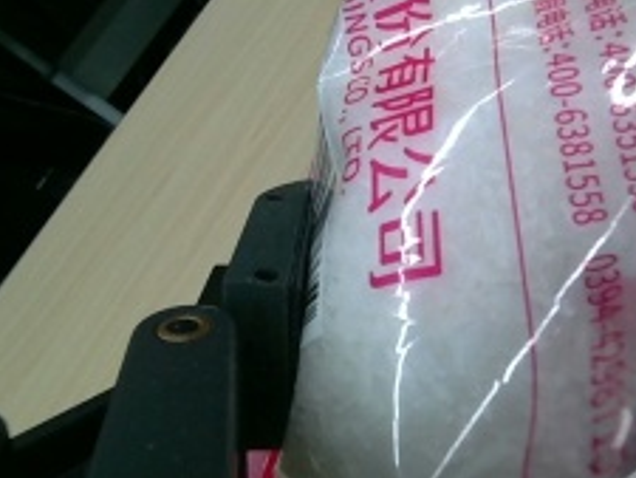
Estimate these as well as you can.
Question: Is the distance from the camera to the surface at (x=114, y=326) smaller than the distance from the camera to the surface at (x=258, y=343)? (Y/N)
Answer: N

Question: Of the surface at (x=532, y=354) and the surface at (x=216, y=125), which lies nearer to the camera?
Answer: surface at (x=532, y=354)

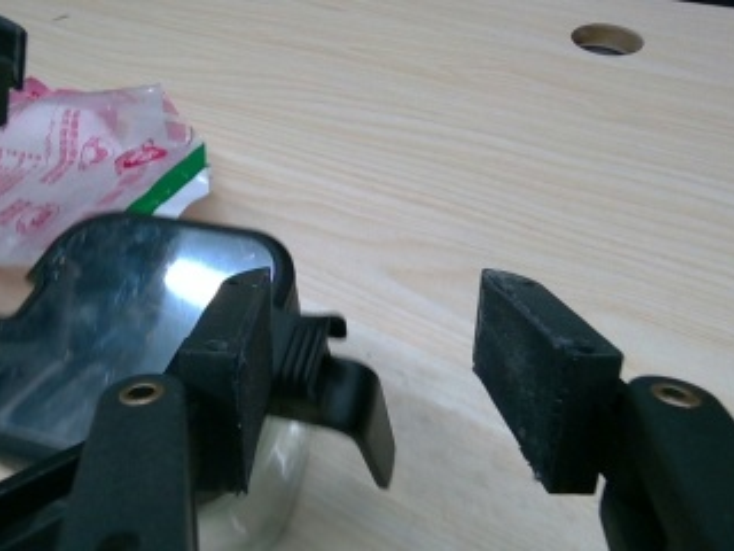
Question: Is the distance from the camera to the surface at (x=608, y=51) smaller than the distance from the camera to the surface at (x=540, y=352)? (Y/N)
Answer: N

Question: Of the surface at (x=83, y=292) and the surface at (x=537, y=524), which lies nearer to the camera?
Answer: surface at (x=83, y=292)

